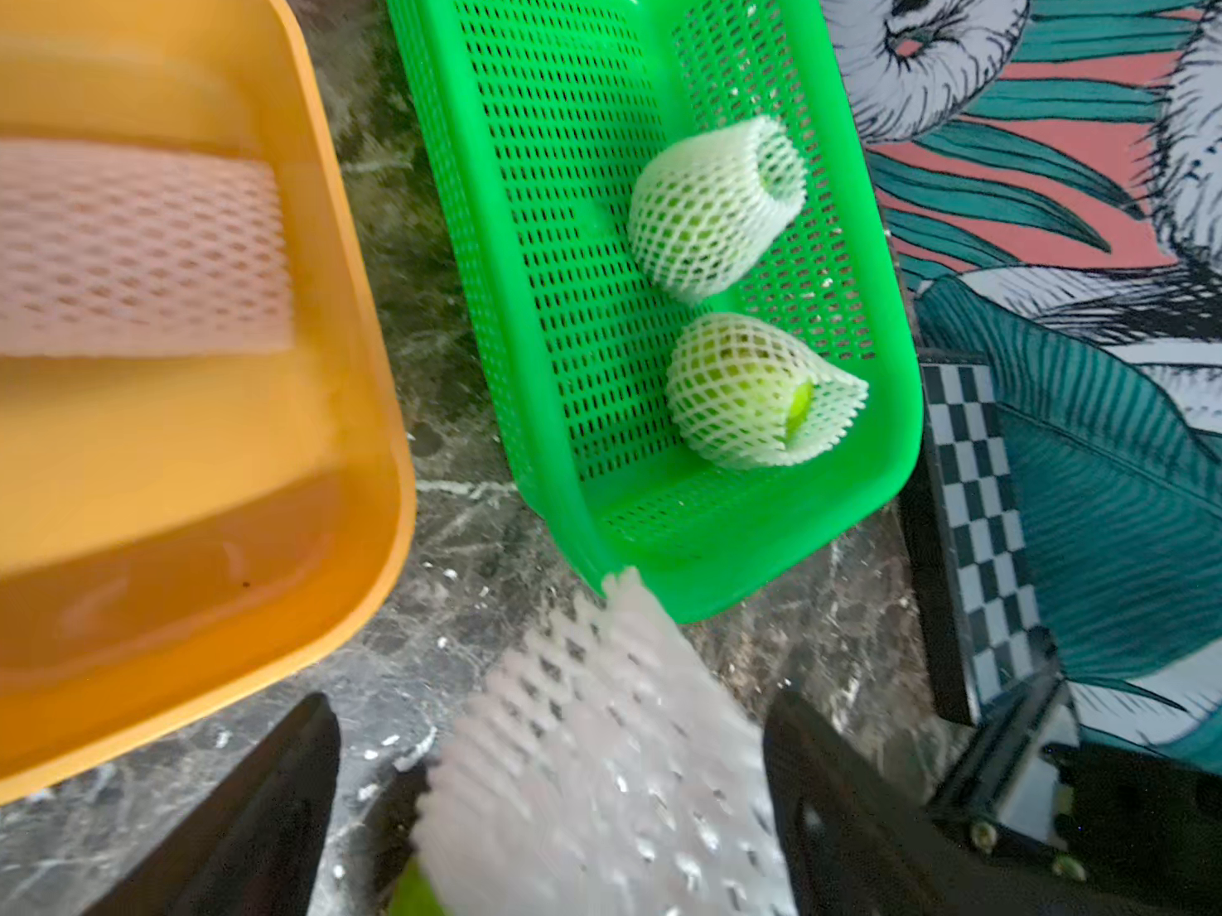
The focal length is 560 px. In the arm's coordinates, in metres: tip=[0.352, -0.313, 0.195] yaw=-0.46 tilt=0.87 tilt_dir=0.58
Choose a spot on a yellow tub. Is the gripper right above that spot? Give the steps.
Yellow tub: pixel (66, 546)
Spot straight below the gripper: (339, 622)
Error right in the picture: about -0.095 m
Error up in the picture: about 0.029 m
Picture right, in the arm's axes = (cos(yaw), sin(yaw)) = (cos(-0.46), sin(-0.46)) = (0.896, -0.444)
Picture up, in the arm's axes = (-sin(yaw), cos(yaw)) = (0.444, 0.896)
Move = error right * picture right + error up * picture up = -0.095 * (0.896, -0.444) + 0.029 * (0.444, 0.896) = (-0.072, 0.068) m
New position = tip + move = (0.352, -0.313) + (-0.072, 0.068) = (0.280, -0.245) m
Distance to move = sqrt((-0.072)^2 + 0.068^2) = 0.099 m
Lined up (within 0.02 m)? 0.099 >= 0.02, so no
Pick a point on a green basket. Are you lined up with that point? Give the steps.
Green basket: pixel (591, 41)
Spot straight below the gripper: (339, 622)
Error right in the picture: about 0.125 m
Error up in the picture: about 0.331 m
Picture right, in the arm's axes = (cos(yaw), sin(yaw)) = (cos(-0.46), sin(-0.46)) = (0.896, -0.444)
Picture up, in the arm's axes = (-sin(yaw), cos(yaw)) = (0.444, 0.896)
Move = error right * picture right + error up * picture up = 0.125 * (0.896, -0.444) + 0.331 * (0.444, 0.896) = (0.259, 0.241) m
New position = tip + move = (0.352, -0.313) + (0.259, 0.241) = (0.611, -0.072) m
Distance to move = sqrt(0.259^2 + 0.241^2) = 0.354 m
Lined up (within 0.02 m)? 0.354 >= 0.02, so no
